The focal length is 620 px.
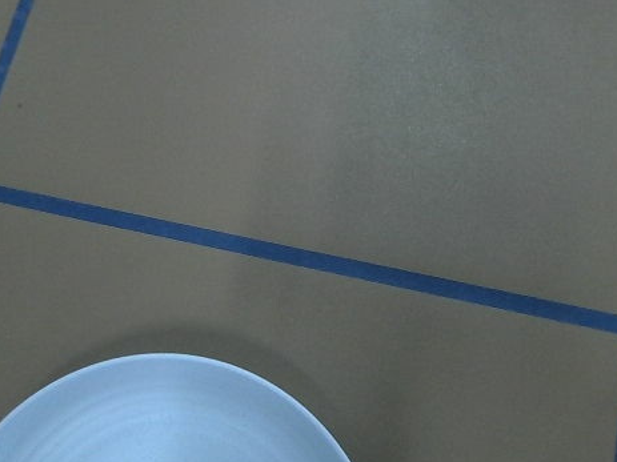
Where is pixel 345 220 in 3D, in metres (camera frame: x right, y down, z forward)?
(0.021, -0.006, 0.354)

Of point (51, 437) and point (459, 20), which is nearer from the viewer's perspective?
point (51, 437)

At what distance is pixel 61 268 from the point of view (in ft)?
1.184

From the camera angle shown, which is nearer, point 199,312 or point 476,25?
point 199,312

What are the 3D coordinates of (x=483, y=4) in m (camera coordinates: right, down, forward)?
(0.107, -0.138, 0.377)

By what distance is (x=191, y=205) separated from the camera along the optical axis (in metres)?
0.363

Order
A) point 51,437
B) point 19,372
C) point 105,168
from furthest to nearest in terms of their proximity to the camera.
point 105,168, point 19,372, point 51,437

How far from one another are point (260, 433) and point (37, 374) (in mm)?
132

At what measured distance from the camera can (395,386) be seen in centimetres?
33.1

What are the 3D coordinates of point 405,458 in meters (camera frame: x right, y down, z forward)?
(0.051, 0.120, 0.323)

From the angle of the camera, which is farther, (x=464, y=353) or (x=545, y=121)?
(x=545, y=121)

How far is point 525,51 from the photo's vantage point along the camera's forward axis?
1.209ft

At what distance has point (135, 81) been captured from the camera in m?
0.384

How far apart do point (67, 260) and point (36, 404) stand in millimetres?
84

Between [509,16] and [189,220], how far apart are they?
0.228m

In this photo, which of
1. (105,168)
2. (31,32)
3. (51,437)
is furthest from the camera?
(31,32)

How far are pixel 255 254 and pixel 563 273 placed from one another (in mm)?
172

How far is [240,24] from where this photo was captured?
38.7 centimetres

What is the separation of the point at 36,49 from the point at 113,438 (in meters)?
0.245

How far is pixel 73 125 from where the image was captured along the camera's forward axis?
1.249 ft

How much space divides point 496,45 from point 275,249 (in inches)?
7.10

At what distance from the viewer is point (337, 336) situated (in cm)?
34.0

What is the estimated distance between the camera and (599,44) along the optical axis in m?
0.366
